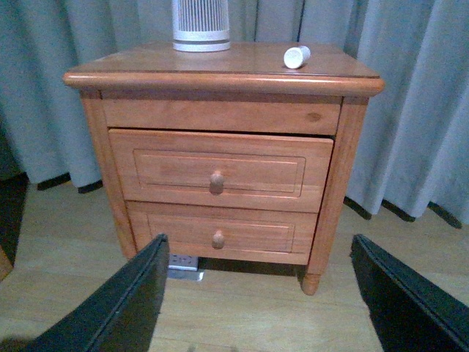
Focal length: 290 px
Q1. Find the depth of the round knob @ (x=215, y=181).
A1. The camera is 52.1 cm from the round knob @ (x=215, y=181).

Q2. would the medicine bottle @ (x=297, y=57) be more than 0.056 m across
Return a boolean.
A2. False

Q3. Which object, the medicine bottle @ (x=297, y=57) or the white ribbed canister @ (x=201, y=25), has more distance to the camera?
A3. The white ribbed canister, by depth.

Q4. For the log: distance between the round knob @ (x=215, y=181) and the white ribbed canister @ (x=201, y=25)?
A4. Best guess: 33.3 cm.

